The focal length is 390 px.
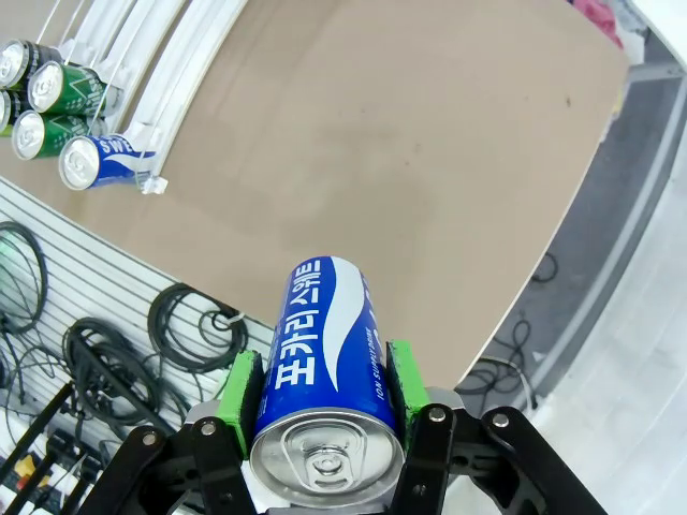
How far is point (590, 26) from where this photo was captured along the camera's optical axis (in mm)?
400

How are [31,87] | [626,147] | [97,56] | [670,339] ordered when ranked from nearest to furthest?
[31,87] → [97,56] → [670,339] → [626,147]

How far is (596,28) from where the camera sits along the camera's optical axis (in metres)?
0.400

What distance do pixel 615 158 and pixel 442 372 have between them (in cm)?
147.0

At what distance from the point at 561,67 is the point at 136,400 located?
89.8 cm

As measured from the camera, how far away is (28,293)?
619mm

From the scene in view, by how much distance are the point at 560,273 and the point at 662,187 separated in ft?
2.246

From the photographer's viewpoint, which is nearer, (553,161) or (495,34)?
(495,34)

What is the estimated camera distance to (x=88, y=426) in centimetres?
69.5

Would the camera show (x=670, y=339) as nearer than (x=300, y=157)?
No

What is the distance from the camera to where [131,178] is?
15.21 inches

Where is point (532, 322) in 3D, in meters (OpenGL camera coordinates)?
(0.801, -0.228, -1.522)

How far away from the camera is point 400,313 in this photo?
1.663 ft

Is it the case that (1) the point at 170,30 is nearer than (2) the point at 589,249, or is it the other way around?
(1) the point at 170,30

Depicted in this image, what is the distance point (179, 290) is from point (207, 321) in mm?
72

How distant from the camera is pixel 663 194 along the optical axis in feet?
4.313

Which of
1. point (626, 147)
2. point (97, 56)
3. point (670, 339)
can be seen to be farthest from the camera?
point (626, 147)

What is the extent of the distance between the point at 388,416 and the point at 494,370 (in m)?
1.611

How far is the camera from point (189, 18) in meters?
0.380

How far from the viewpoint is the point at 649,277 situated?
125.1 centimetres

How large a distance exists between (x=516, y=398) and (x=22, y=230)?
1874 mm

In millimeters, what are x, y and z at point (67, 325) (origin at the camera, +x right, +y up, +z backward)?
(-566, -116, -649)

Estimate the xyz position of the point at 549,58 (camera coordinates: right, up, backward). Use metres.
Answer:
(0.271, 0.279, -0.415)
